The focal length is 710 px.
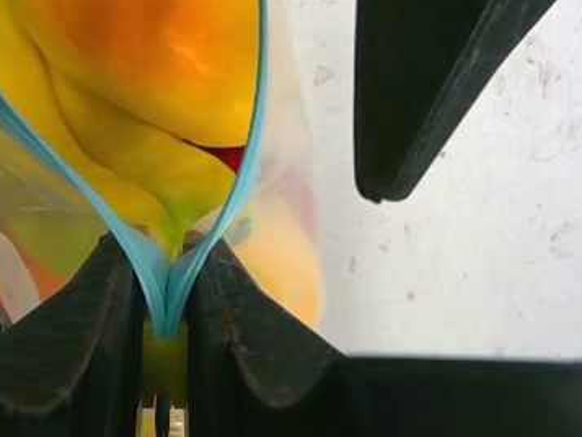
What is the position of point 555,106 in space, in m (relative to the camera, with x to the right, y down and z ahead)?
(0.173, -0.075, 0.497)

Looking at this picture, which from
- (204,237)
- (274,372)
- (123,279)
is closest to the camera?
(274,372)

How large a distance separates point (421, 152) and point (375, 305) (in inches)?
13.75

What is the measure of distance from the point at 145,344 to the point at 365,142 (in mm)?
65

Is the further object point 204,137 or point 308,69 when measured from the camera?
point 308,69

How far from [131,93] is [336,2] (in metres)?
0.300

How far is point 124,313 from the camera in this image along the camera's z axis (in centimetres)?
10.1

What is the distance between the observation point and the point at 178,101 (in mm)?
178

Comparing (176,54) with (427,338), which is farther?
(427,338)

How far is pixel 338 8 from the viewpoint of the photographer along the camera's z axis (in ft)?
1.474

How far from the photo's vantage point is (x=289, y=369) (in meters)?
0.077

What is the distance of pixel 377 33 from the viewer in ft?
0.471

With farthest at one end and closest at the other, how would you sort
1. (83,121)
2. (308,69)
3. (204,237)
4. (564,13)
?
(564,13) → (308,69) → (83,121) → (204,237)

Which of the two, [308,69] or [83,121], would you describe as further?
[308,69]

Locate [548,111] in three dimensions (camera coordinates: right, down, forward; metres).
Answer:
(0.168, -0.072, 0.496)

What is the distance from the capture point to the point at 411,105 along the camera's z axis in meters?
0.135

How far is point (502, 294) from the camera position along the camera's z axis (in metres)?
0.503

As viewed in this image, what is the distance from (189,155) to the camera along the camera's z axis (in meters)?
0.176

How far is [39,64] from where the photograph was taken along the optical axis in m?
0.179

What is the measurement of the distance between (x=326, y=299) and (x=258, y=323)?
1.249 feet

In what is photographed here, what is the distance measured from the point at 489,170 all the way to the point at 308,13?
15.8cm

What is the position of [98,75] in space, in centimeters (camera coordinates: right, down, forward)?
(-5.0, -3.7, 17.6)
